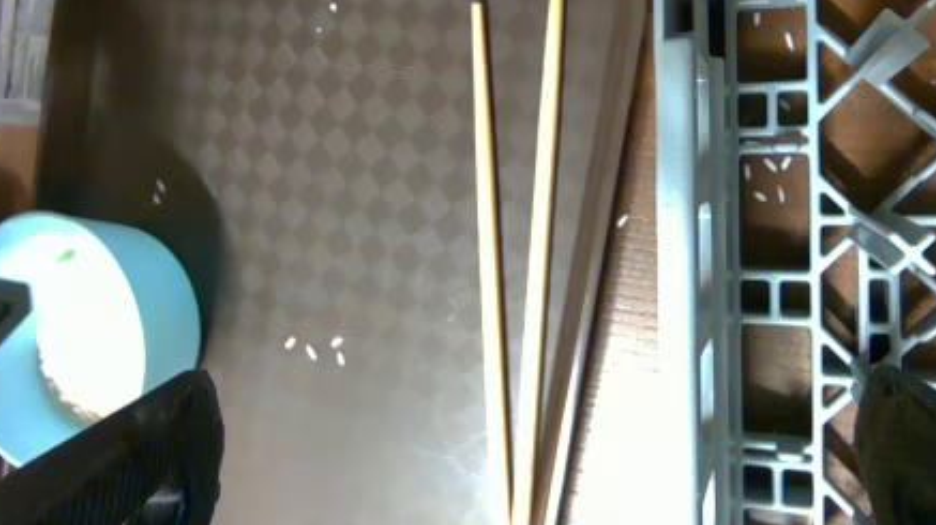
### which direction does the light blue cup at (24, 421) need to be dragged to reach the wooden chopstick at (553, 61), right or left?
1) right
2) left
1) right

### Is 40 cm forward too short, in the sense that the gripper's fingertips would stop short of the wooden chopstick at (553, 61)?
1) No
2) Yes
1) No

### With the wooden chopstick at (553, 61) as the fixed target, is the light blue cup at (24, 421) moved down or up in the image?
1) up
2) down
1) up

